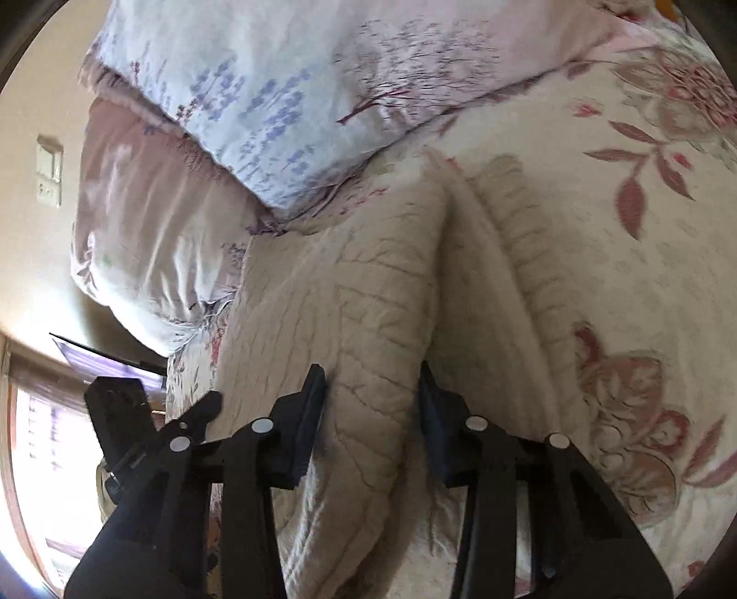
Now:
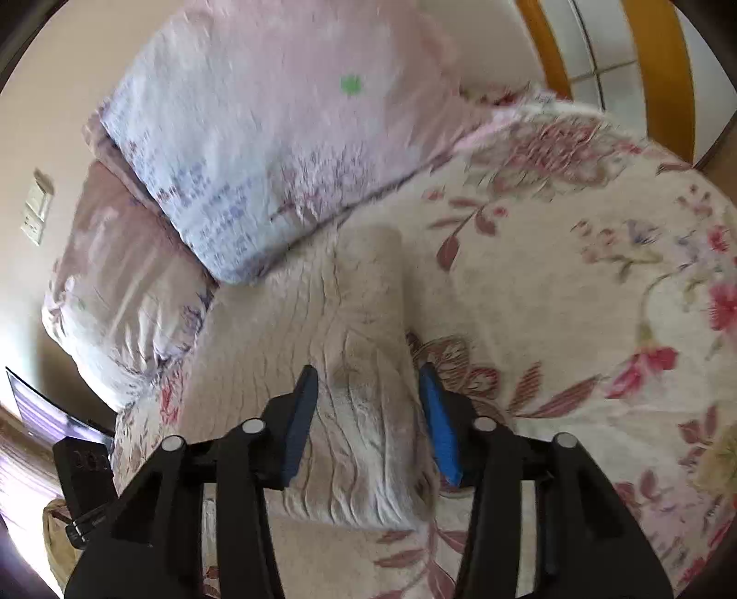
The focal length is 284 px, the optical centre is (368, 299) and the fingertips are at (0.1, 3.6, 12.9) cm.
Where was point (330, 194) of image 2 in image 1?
[430, 88]
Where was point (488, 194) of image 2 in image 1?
[659, 130]
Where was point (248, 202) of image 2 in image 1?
[306, 102]
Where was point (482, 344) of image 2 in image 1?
[679, 374]
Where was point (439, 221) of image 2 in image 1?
[606, 149]
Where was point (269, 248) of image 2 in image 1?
[340, 162]
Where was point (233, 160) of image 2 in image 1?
[278, 46]
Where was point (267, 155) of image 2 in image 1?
[332, 32]
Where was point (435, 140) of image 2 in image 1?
[572, 36]
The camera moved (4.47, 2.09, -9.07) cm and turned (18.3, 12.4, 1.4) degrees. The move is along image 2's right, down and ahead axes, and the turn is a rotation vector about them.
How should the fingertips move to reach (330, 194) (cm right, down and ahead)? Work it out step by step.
Match in image 1: (430, 88)
Lens distortion: too large to triangulate
Depth ≈ 29.9 cm
Right of the camera ≈ -4.2 cm
Down from the camera ≈ -11.7 cm
From the fingertips = (right, down, depth) - fingertips = (-4.2, -11.7, 29.9) - (0.1, 3.6, 12.9) = (-4.3, -15.3, 17.0) cm
If I closed now, would that point be between the fingertips? no
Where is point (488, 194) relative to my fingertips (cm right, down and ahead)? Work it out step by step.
Match in image 1: (659, 130)
Lens distortion: too large to triangulate
Depth ≈ 22.7 cm
Right of the camera ≈ 10.9 cm
Down from the camera ≈ -9.5 cm
From the fingertips = (right, down, depth) - fingertips = (10.9, -9.5, 22.7) - (0.1, 3.6, 12.9) = (10.8, -13.1, 9.8) cm
If I closed now, would that point be between the fingertips? no
